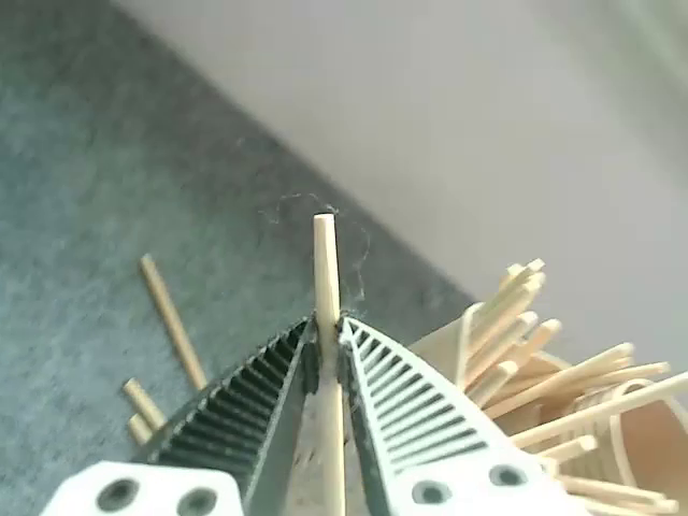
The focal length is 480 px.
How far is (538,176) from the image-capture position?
38.9cm

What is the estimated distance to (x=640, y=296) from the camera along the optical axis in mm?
441

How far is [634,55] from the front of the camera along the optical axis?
0.306 meters

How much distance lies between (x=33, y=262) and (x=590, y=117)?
367 millimetres

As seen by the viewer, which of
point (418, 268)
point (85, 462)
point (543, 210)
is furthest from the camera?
point (418, 268)

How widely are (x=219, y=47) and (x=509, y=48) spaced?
22.0 cm

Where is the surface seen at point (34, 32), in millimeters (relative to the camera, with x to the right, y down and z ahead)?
(-212, -154, 333)

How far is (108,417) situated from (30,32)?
26.5cm

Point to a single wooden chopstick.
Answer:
(325, 259)

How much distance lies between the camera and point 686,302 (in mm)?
431

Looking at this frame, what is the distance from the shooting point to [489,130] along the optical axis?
0.373 metres

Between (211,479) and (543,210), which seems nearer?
(211,479)

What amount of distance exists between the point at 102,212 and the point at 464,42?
26.3 centimetres

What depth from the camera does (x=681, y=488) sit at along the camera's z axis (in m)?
0.229

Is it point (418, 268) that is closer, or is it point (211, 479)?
point (211, 479)

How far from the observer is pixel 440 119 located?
1.240 feet

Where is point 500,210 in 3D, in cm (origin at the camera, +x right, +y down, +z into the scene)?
(13.5, -4.1, 41.9)

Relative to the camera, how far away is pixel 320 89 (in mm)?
389
